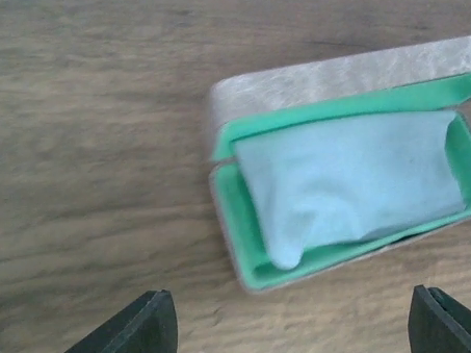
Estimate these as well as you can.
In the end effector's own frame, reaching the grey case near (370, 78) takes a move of 3.1 centimetres to the right, 3.4 centimetres up and 9.0 centimetres forward.
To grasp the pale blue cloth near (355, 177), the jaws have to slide right.
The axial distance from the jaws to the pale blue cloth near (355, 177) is 12.8 centimetres.
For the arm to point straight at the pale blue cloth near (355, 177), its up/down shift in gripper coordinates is 2.9 centimetres down.
